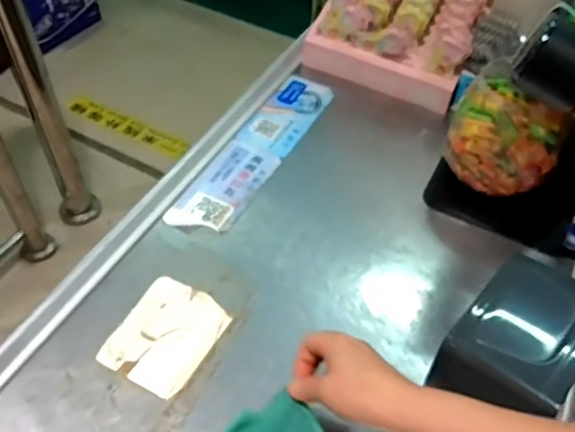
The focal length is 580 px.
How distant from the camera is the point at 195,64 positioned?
207.6cm

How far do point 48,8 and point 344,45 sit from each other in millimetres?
1660

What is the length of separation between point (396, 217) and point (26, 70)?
101.4 centimetres

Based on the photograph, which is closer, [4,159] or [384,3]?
[384,3]

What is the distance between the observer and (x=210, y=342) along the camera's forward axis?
609 mm

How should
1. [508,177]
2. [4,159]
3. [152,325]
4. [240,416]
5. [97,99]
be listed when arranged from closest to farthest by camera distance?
[240,416], [152,325], [508,177], [4,159], [97,99]

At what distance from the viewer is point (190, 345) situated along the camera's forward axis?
0.608 meters

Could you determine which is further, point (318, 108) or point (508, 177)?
point (318, 108)

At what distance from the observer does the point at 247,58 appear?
212.0 cm

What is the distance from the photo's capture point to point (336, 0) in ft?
2.825

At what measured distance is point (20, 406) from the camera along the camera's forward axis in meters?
0.560

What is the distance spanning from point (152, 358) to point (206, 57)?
165.9 centimetres

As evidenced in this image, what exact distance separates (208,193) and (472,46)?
411mm

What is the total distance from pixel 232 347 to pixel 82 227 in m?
1.243

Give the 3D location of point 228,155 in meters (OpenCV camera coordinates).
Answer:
(-0.079, -0.081, 0.786)

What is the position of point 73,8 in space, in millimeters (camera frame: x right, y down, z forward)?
(-816, -789, 2240)

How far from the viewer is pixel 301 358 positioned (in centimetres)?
51.3

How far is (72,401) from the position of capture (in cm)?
56.7

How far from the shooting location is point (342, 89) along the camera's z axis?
0.912 meters

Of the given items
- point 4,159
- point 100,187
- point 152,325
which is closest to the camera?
point 152,325

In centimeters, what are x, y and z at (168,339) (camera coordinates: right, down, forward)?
(-12.3, 12.8, 61.3)

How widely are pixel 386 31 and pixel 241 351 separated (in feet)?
1.648

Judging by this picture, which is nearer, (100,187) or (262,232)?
(262,232)
